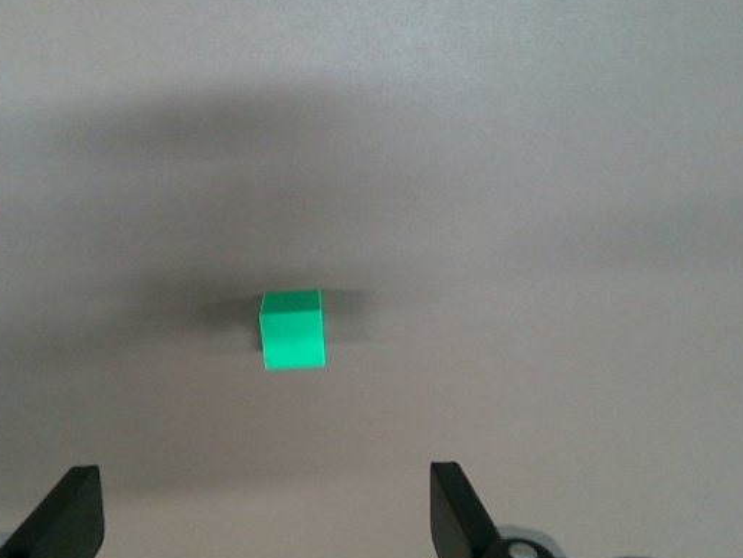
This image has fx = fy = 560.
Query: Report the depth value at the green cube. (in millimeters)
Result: About 319 mm.
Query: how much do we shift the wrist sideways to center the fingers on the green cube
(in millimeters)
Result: 4 mm to the right.
